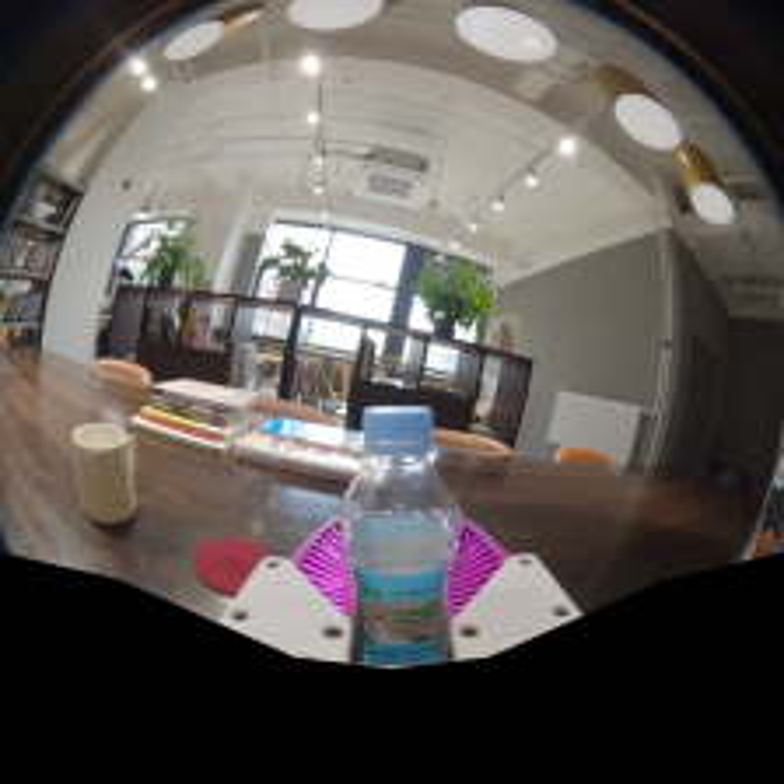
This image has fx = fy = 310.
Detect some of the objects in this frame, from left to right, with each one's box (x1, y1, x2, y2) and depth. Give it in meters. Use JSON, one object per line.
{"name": "book", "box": [130, 416, 231, 452], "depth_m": 0.466}
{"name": "green potted plant", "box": [133, 217, 206, 287], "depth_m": 1.485}
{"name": "book", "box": [150, 378, 262, 416], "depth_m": 0.553}
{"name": "red round coaster", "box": [192, 539, 270, 595], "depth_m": 0.221}
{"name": "book", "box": [231, 430, 360, 483], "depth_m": 0.500}
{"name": "orange chair", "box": [252, 399, 340, 427], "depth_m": 0.917}
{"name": "book", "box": [259, 416, 364, 455], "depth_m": 0.647}
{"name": "green potted plant", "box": [262, 242, 329, 301], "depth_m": 1.795}
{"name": "ceiling air conditioner", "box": [354, 147, 430, 206], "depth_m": 2.961}
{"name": "green potted plant", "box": [413, 259, 504, 340], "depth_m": 1.821}
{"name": "orange chair", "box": [434, 427, 514, 455], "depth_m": 1.007}
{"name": "orange chair", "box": [556, 448, 612, 466], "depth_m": 1.133}

